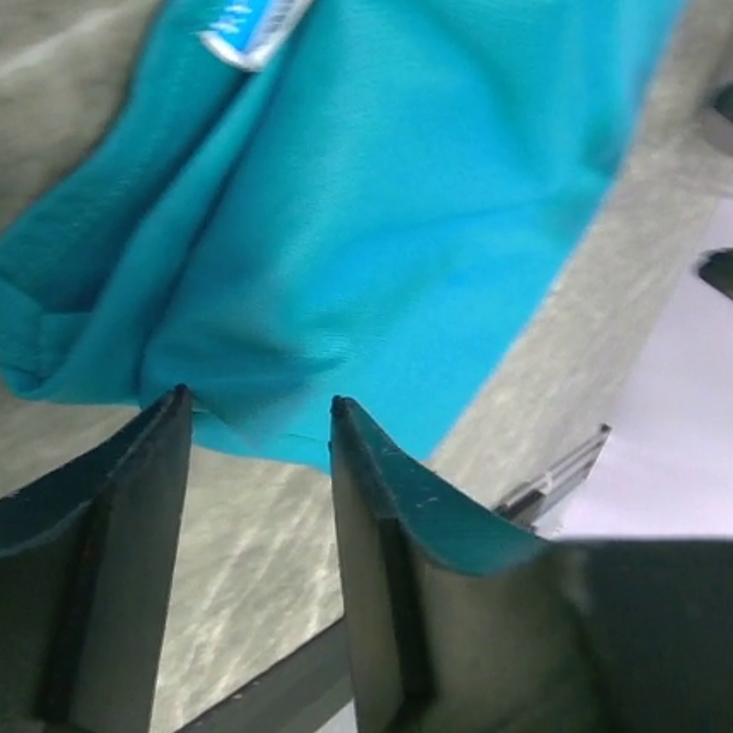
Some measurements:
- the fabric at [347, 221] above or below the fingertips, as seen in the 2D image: above
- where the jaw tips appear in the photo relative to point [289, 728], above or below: above
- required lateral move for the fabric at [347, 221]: right
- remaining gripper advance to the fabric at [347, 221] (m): 0.04
